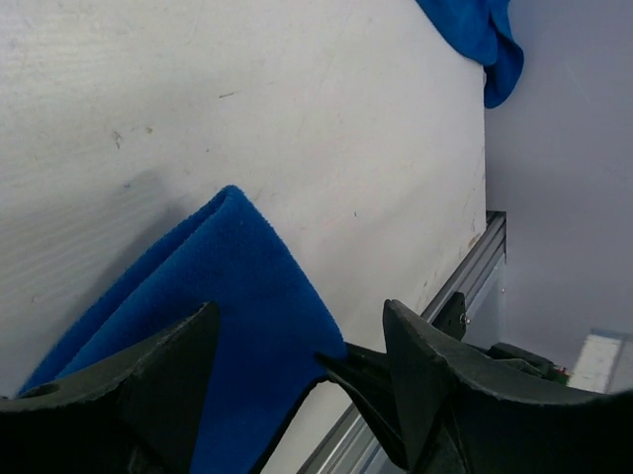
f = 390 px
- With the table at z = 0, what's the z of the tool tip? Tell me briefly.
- The drop is 8.1 centimeters.
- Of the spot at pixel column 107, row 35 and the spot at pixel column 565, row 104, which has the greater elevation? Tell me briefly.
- It's the spot at pixel column 565, row 104.
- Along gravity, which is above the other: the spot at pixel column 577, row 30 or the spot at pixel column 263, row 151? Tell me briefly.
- It's the spot at pixel column 577, row 30.
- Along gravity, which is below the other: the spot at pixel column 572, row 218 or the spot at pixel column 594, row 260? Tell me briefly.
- It's the spot at pixel column 572, row 218.
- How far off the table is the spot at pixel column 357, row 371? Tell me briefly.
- It's 6.7 centimeters up.
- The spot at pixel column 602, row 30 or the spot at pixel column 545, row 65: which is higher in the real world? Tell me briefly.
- It's the spot at pixel column 602, row 30.
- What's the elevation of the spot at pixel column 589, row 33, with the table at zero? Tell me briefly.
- It's 10.0 centimeters up.
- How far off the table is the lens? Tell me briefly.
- It's 17.7 centimeters up.
